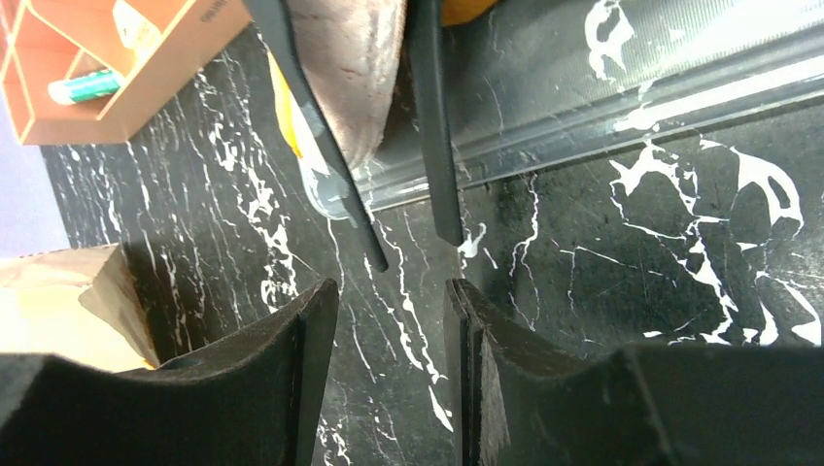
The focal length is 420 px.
distance, fingertips to the paper bag at x=73, y=315 (millimeters)	333
